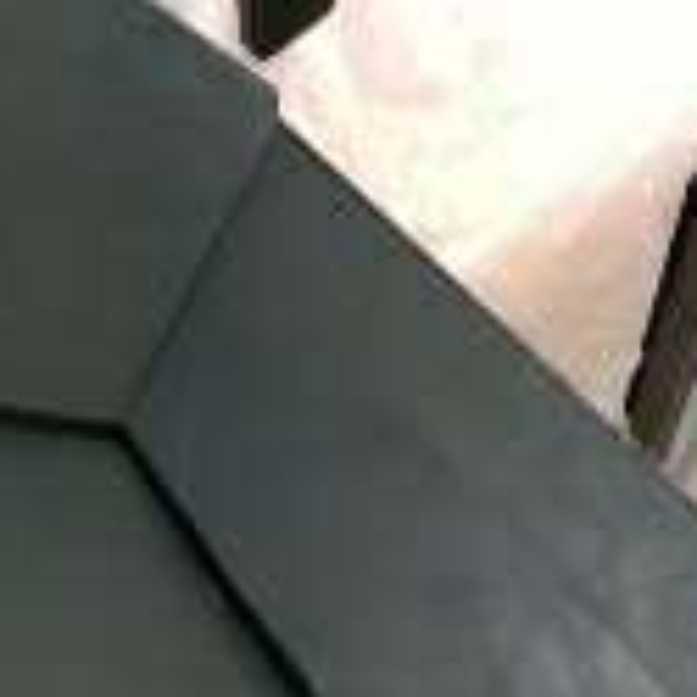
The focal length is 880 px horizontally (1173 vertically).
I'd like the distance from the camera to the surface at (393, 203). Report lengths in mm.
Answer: 671 mm
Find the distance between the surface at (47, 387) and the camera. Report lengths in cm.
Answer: 45.5 cm
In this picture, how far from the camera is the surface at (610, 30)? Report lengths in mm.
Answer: 608 mm
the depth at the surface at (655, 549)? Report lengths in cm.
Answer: 43.1 cm
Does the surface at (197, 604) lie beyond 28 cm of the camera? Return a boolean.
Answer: true
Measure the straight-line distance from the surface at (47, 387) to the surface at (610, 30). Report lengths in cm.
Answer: 41.5 cm
